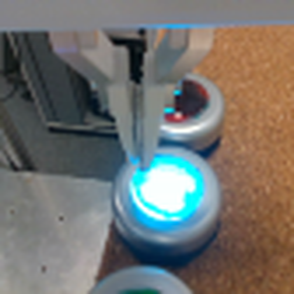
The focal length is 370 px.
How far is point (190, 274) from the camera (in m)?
0.227
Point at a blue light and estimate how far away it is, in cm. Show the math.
Position in the image: (173, 190)
Edges: (131, 187), (201, 187)
Apparent size = 201 − 131 = 70 px
Real size ≈ 4.1 cm
Depth = focal length × real size / apparent size = 370 × 4.1 / 70 = 21.7 cm
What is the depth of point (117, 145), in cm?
197.7
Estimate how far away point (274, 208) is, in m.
0.251
